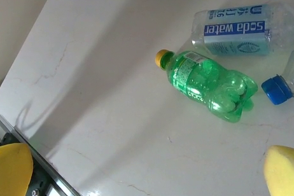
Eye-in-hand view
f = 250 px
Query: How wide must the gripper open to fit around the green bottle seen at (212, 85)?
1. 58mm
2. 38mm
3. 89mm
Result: 1. 58mm
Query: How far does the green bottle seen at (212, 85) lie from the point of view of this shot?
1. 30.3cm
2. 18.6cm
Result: 1. 30.3cm
